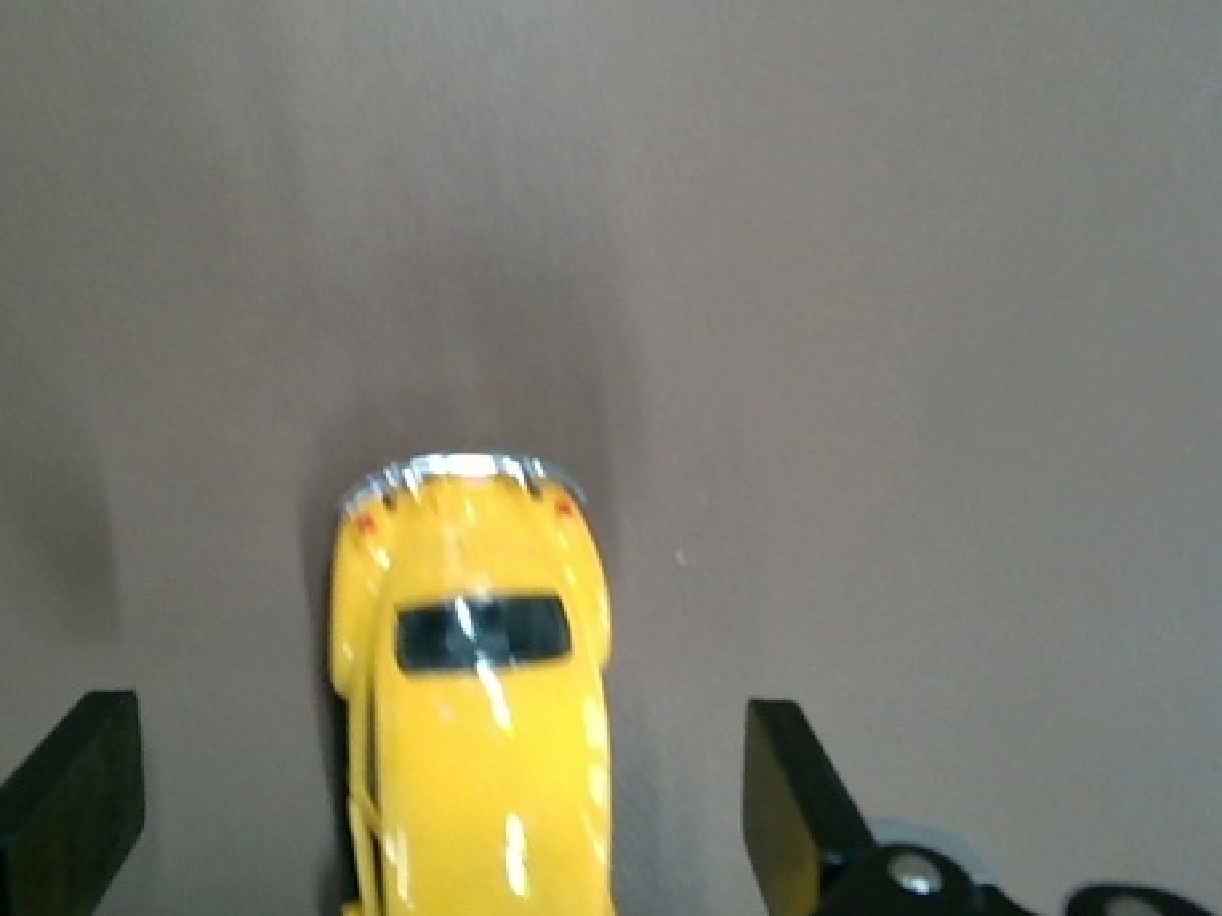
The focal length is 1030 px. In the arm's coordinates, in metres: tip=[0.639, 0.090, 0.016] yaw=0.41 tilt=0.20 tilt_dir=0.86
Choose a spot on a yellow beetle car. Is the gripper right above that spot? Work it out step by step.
Yellow beetle car: pixel (469, 595)
Spot straight below the gripper: (452, 722)
Offset right in the image ≈ 0.001 m
Offset up in the image ≈ 0.023 m
Image right, in the arm's axes = (cos(yaw), sin(yaw)) = (cos(0.41), sin(0.41)) = (0.917, 0.399)
Image up, in the arm's axes = (-sin(yaw), cos(yaw)) = (-0.399, 0.917)
Move = offset right × image right + offset up × image up = 0.001 × (0.917, 0.399) + 0.023 × (-0.399, 0.917) = (-0.008, 0.021) m
Target = tip + move = (0.639, 0.090) + (-0.008, 0.021) = (0.631, 0.111) m
Distance to move = √((-0.008)² + 0.021²) = 0.022 m
Lined up (within 0.02 m)? 0.022 ≥ 0.02, so no
